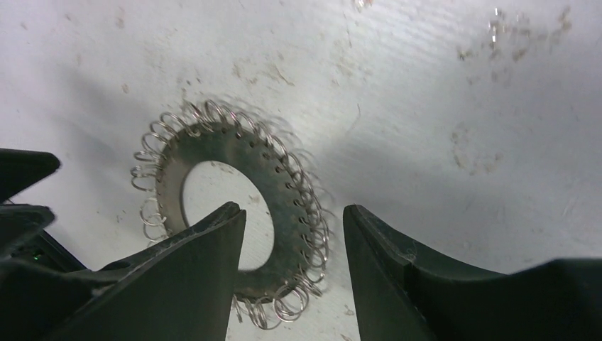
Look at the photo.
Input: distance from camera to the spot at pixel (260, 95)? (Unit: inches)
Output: 7.2
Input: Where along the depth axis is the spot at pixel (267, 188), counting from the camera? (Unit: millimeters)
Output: 199
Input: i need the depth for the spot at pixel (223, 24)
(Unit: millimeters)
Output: 180
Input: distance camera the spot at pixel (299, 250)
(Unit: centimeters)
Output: 20.2
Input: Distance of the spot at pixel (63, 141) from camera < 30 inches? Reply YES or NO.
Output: YES
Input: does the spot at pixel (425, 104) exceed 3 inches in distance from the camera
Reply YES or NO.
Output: YES
